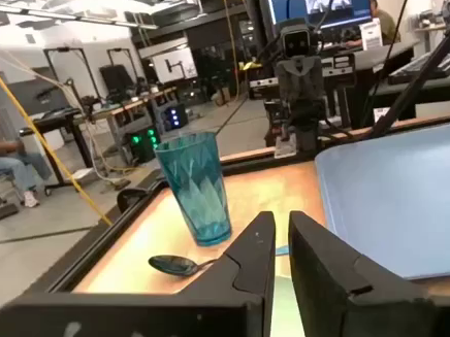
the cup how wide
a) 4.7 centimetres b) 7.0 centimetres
b) 7.0 centimetres
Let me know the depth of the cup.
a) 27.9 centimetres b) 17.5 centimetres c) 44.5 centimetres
c) 44.5 centimetres
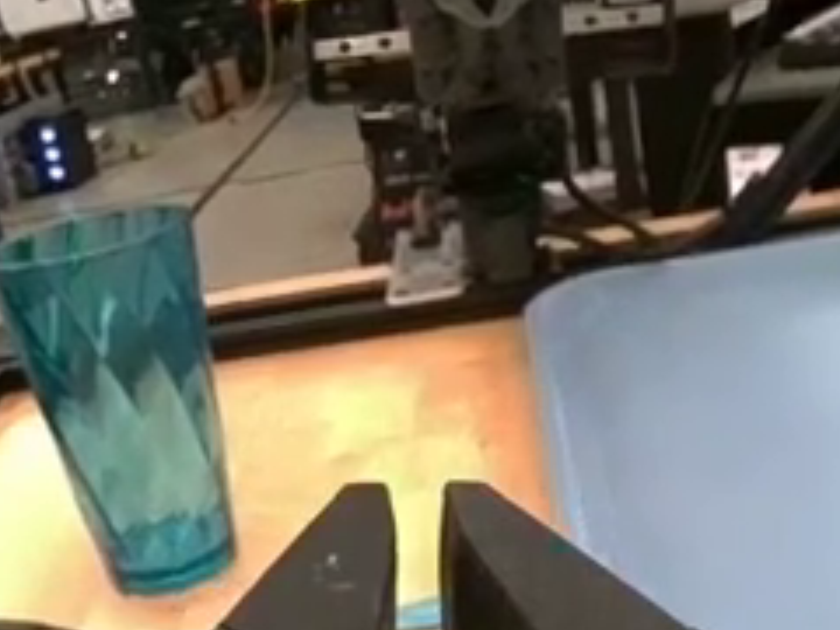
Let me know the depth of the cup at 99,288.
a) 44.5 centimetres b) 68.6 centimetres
a) 44.5 centimetres
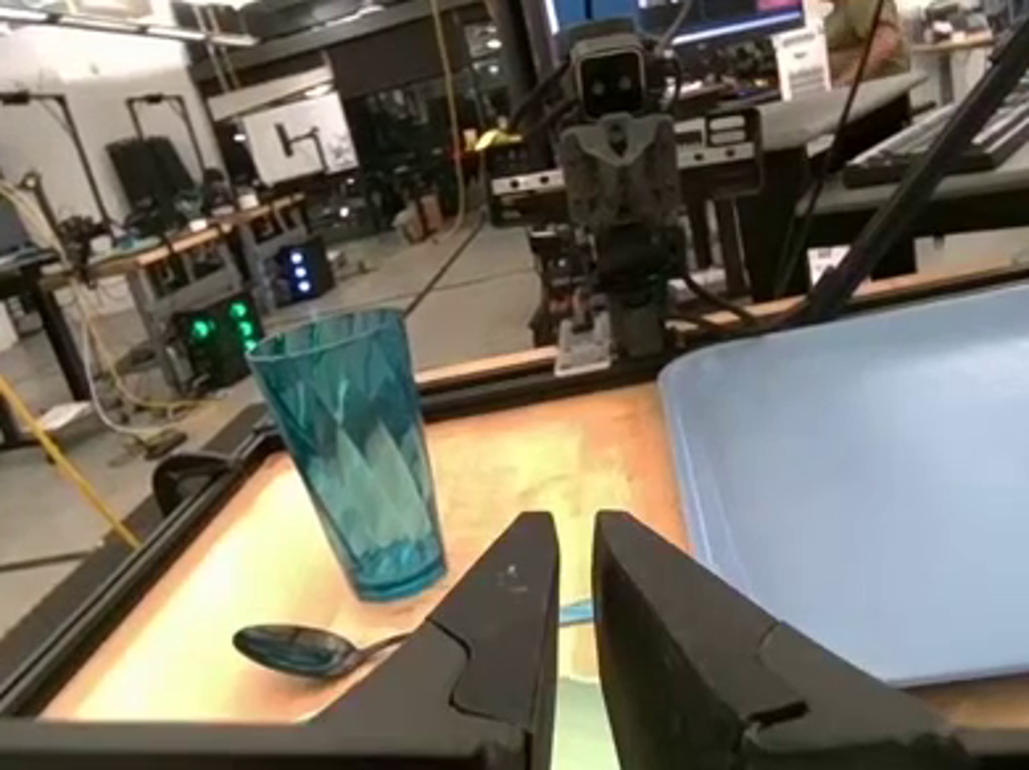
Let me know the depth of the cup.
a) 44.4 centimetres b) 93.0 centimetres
a) 44.4 centimetres
